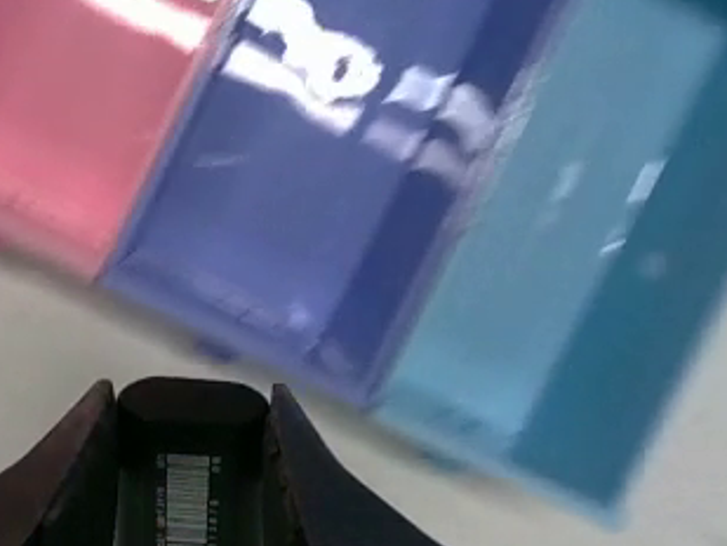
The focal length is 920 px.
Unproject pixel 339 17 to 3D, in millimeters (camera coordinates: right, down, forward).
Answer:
(-8, -80, 293)

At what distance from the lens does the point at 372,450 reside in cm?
31.1

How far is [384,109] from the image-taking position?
299 mm

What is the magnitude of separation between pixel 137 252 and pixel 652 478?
19.2 cm

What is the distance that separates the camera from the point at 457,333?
12.24 inches

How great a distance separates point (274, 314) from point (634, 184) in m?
0.125

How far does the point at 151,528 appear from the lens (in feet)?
0.434

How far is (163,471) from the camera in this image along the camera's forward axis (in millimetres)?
130

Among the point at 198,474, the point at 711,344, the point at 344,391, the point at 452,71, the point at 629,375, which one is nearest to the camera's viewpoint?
the point at 198,474

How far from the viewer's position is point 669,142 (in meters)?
0.318

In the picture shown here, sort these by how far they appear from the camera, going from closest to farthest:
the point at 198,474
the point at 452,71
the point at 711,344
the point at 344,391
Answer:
the point at 198,474 → the point at 344,391 → the point at 452,71 → the point at 711,344

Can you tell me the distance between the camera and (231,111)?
0.289m

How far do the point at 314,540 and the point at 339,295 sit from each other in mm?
217

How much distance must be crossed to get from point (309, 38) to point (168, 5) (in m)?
0.045

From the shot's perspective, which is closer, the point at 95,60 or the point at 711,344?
the point at 95,60

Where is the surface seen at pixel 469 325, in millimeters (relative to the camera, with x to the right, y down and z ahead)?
(34, 18, 312)

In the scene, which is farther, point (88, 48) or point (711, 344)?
point (711, 344)

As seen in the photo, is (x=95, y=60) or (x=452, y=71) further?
(x=452, y=71)

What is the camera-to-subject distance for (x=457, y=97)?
11.50 inches

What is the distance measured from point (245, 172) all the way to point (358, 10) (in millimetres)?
62

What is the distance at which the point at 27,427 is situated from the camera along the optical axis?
0.288 meters

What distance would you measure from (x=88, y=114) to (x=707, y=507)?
249 millimetres

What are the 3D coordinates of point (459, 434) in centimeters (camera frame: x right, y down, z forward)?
(2.8, 4.9, 28.3)
